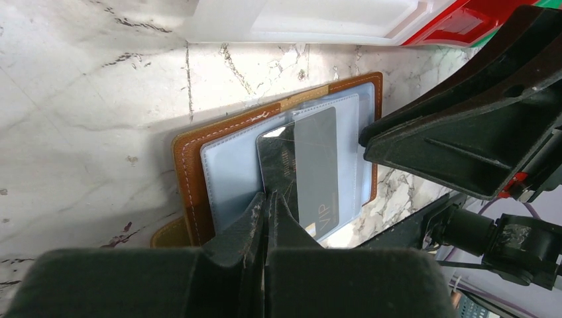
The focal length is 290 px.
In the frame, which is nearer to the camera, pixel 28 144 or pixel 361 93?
pixel 28 144

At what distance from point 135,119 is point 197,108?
2.5 centimetres

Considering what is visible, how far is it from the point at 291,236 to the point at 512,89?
0.142 m

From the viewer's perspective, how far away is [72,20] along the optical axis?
0.274ft

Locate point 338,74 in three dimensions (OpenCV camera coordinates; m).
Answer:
(0.034, -0.054, 0.177)

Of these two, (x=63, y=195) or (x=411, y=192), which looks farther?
(x=411, y=192)

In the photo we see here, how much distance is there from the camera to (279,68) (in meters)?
0.143

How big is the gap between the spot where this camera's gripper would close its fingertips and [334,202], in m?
0.060

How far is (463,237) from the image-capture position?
430mm

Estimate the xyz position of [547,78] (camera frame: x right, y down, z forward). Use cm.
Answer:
(12.4, -4.0, 13.4)

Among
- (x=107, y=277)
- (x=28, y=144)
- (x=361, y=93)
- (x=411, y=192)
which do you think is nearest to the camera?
(x=107, y=277)

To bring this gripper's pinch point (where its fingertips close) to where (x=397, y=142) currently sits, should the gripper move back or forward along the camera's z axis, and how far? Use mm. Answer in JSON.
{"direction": "forward", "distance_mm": 20}

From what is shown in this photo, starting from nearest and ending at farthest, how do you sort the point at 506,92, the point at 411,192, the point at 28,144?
1. the point at 28,144
2. the point at 506,92
3. the point at 411,192

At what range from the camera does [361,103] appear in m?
0.191

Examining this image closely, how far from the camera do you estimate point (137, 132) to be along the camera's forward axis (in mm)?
105

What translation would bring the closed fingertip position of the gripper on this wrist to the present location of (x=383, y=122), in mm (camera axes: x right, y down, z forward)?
(72, -45, 38)

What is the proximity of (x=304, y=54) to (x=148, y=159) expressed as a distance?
94 mm

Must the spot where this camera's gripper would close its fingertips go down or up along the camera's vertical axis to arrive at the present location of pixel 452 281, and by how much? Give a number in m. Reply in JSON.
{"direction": "down", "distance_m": 0.278}

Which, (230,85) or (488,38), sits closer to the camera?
(230,85)

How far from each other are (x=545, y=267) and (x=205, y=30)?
1.524ft

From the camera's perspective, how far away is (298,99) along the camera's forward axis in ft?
0.498

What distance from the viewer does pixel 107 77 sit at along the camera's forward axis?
0.307 feet

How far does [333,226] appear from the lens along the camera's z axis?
7.80 inches

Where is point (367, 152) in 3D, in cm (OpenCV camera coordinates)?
(5.1, -0.6, 17.5)

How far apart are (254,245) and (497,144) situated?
15.8 cm

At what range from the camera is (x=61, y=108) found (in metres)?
0.088

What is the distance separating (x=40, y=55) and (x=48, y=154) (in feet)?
0.096
